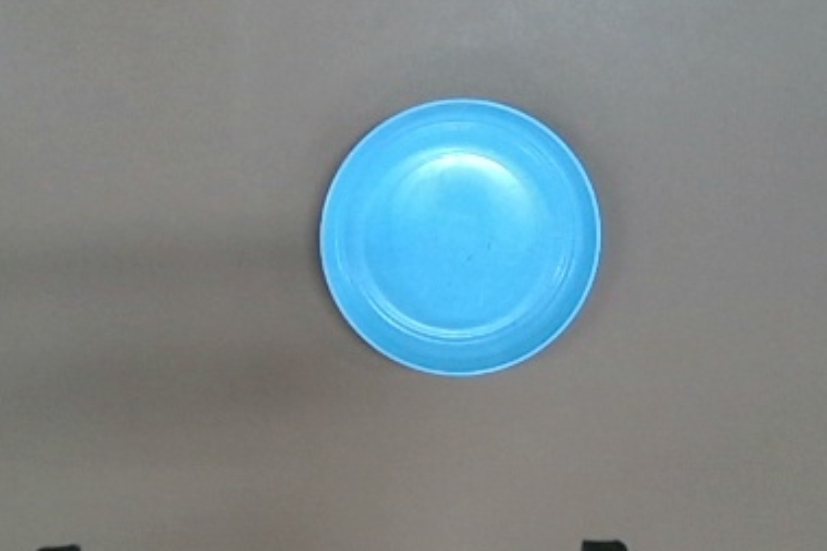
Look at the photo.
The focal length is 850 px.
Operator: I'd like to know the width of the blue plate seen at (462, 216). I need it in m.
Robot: Close to 0.197 m.
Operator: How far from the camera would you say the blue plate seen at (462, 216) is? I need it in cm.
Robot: The depth is 61.2 cm.
